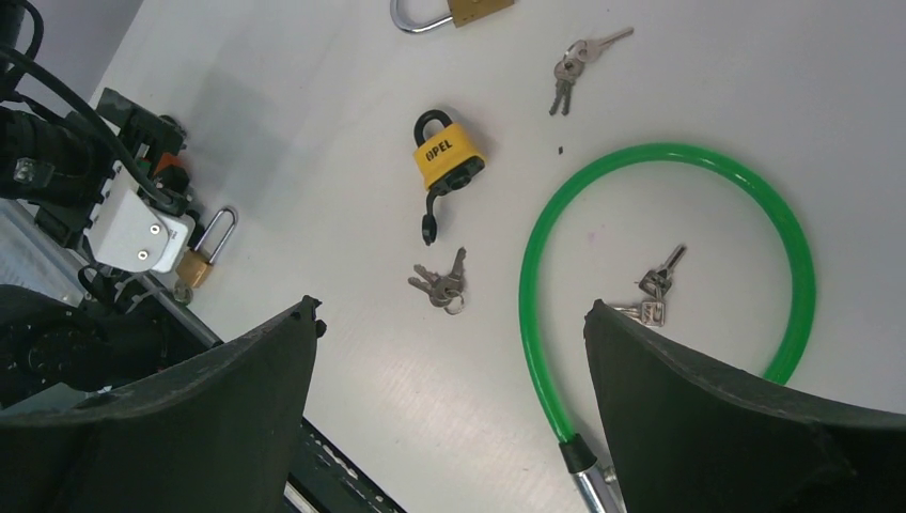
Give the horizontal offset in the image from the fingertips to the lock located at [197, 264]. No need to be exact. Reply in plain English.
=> For the fingers to line up with the lock located at [197, 264], the hand should shift 240 mm left.
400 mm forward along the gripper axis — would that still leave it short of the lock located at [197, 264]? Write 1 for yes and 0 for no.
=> 0
